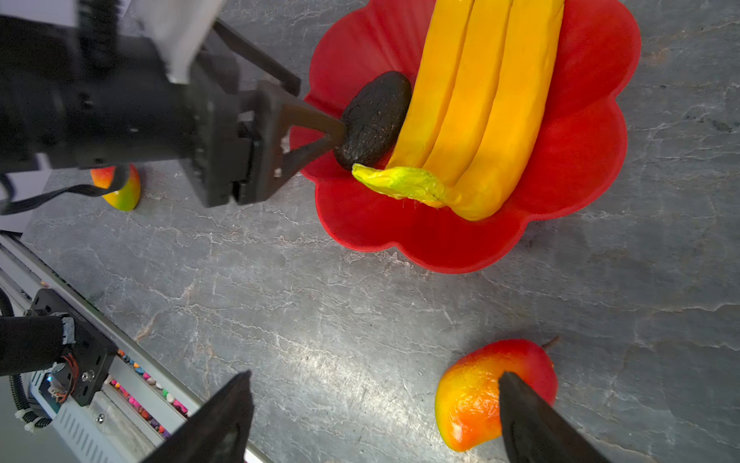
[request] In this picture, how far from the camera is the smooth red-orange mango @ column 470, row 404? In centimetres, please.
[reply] 17.6
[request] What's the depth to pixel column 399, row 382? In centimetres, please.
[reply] 23.2
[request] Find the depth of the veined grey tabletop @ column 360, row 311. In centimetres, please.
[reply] 25.5
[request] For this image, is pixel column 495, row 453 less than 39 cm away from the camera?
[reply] Yes.
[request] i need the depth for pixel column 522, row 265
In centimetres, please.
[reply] 21.7
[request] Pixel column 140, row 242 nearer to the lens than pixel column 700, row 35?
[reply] No.
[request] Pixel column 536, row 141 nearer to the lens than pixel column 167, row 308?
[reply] Yes.
